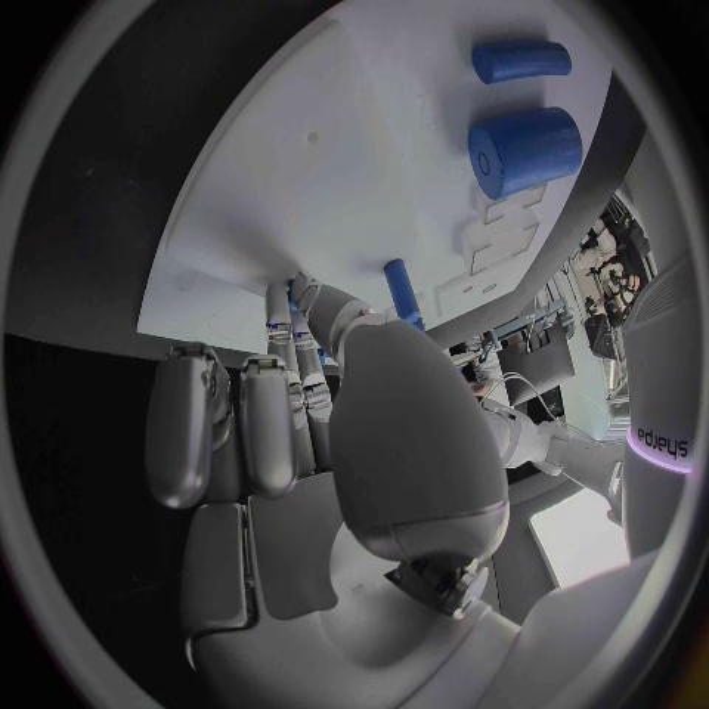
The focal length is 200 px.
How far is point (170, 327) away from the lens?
0.143 meters

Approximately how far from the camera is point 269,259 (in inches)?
4.30

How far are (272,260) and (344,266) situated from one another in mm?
52

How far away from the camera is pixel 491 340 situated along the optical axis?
45.67 inches

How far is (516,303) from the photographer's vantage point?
0.407 metres

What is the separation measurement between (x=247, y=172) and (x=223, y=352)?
0.218 m

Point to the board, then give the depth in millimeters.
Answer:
[371,164], 80 millimeters

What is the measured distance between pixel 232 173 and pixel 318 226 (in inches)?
2.06

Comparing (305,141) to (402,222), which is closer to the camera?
(305,141)

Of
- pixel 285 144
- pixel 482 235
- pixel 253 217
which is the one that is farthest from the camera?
pixel 482 235

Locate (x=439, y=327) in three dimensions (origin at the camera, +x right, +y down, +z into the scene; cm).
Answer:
(20.0, -4.8, 40.8)

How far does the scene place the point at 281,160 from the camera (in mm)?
66

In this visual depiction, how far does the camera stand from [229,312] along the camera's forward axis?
0.159 meters

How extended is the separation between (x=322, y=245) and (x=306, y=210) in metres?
0.026

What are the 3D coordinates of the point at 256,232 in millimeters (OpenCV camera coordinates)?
(-49, -51, 90)

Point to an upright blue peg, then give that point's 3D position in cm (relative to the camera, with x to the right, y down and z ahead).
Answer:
(399, 282), at (3.6, -4.0, 13.3)

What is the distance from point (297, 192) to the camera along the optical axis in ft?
0.269

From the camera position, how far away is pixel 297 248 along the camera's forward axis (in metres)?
0.111

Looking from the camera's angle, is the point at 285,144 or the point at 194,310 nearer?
the point at 285,144
